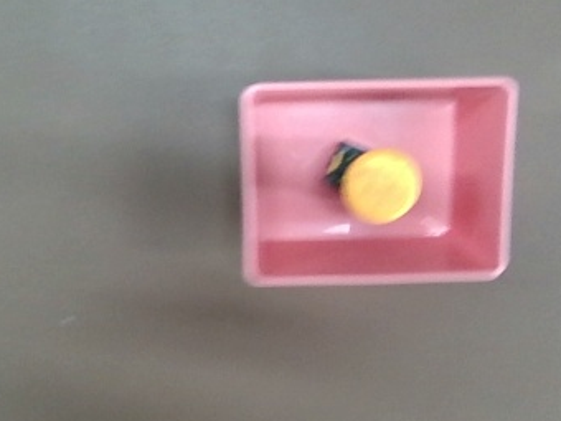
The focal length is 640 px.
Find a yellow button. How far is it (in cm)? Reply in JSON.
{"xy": [381, 184], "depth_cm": 33.3}
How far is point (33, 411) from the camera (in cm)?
44.6
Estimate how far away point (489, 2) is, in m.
0.394
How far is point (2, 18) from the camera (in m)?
0.393
